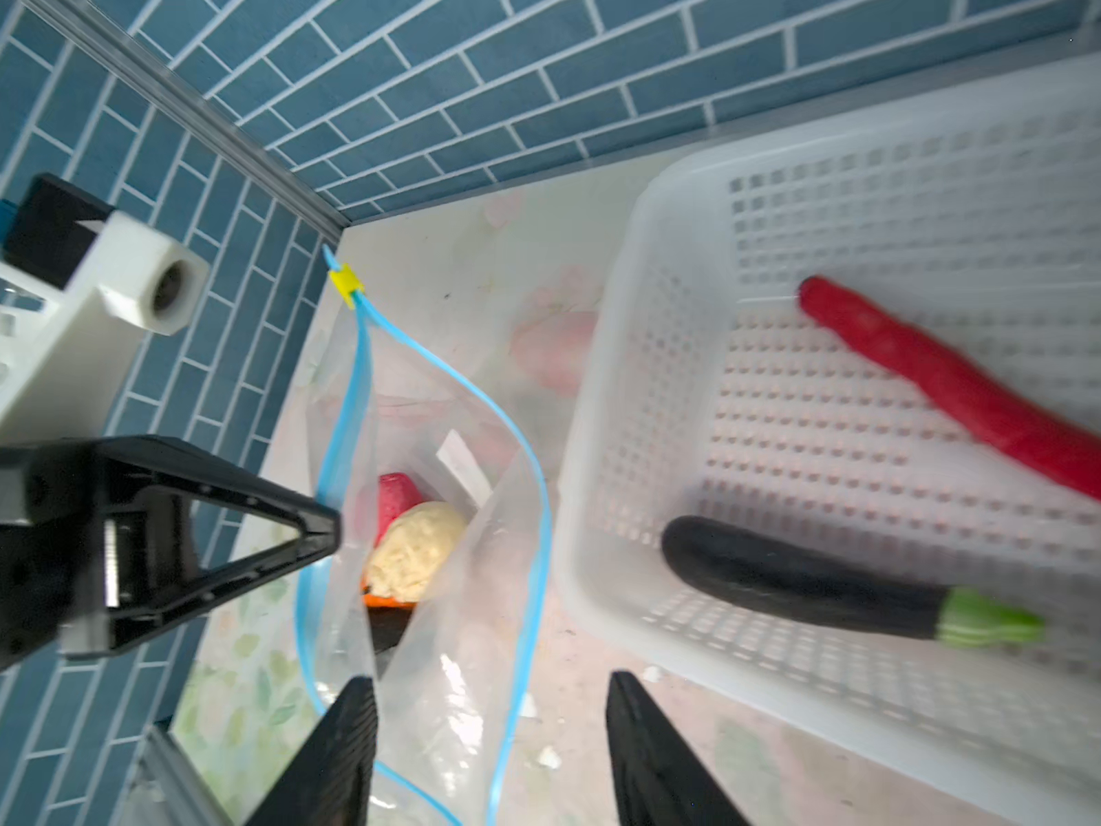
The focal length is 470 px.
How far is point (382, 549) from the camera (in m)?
0.36
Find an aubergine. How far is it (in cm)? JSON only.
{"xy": [772, 577], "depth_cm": 25.0}
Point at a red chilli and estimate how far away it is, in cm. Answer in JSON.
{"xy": [919, 354], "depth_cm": 25.5}
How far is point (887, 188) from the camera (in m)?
0.24
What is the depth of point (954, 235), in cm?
24.6
